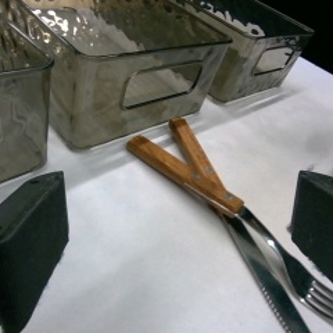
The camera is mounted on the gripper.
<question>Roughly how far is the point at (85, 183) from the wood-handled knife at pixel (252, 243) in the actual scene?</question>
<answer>approx. 12 cm</answer>
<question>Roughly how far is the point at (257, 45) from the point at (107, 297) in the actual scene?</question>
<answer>approx. 26 cm</answer>
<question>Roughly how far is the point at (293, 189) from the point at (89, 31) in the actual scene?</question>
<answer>approx. 30 cm</answer>
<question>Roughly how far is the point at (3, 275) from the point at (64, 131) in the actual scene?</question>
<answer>approx. 17 cm</answer>
